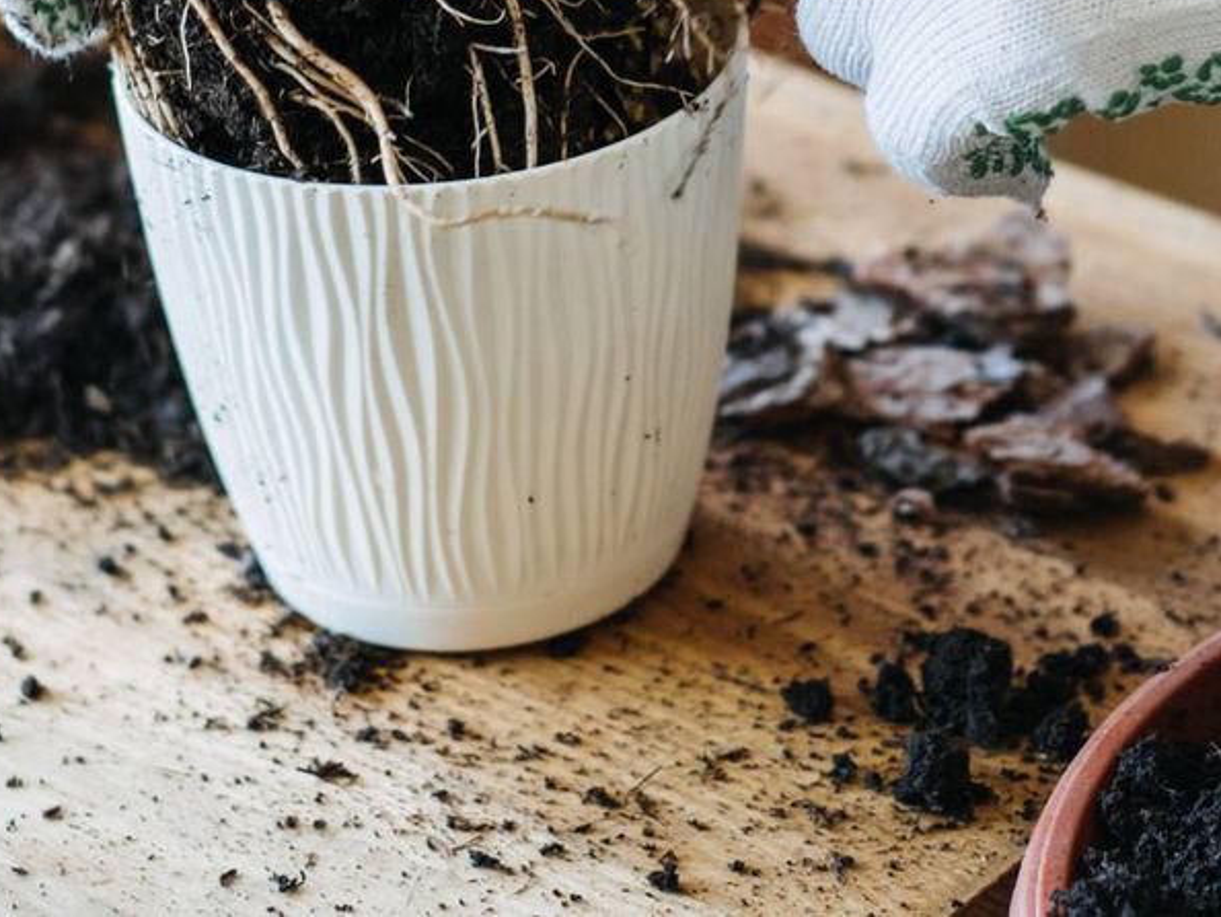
**depth from camera for the pot rim at (486, 184)
(a) 49.5 in
(b) 84.1 in
(c) 29.1 in**
(c) 29.1 in

**Camera distance of the surface at (874, 584)?
(a) 32.1 in
(b) 49.1 in**
(a) 32.1 in

**What distance separates the white ceramic pot at (457, 371) from the camera?
(a) 80.7 in
(b) 49.1 in
(c) 132.5 in
(d) 29.9 in**
(d) 29.9 in

**Camera distance of the surface at (1176, 455)?
(a) 33.6 in
(b) 48.1 in**
(a) 33.6 in

**What's the depth to the surface at (1213, 517)?
(a) 32.9 in
(b) 20.4 in**
(a) 32.9 in

**What depth does the camera see the surface at (1014, 140) at?
(a) 41.8 in
(b) 18.8 in
(c) 28.0 in**
(c) 28.0 in

**What's the spatial distance between the white ceramic pot at (457, 371) and the surface at (1014, 140)?
(a) 4.9 in
(b) 3.0 in**
(a) 4.9 in

